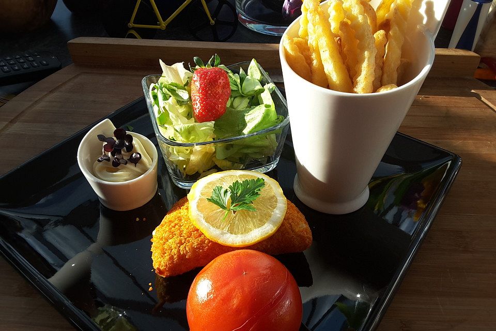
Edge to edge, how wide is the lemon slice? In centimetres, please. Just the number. 6.3
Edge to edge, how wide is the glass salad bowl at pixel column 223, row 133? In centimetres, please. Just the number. 10.0
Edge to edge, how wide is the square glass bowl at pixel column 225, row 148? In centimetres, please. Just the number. 9.6
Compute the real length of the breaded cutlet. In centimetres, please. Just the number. 10.7
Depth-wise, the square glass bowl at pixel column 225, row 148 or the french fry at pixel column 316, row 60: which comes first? french fry
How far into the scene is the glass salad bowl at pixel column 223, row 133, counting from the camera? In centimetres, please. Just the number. 50.5
